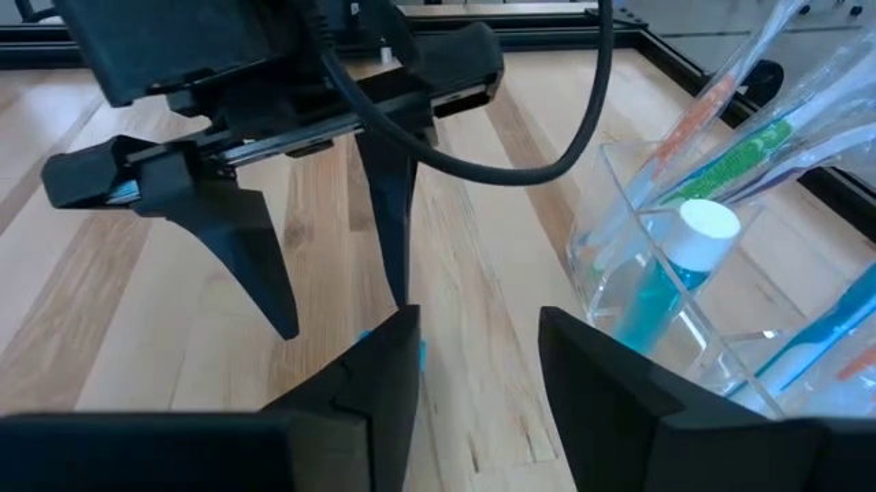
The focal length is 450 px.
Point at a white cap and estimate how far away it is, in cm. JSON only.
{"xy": [706, 226], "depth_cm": 16.9}
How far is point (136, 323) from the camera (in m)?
0.241
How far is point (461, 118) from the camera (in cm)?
41.1
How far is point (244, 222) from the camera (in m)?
0.190
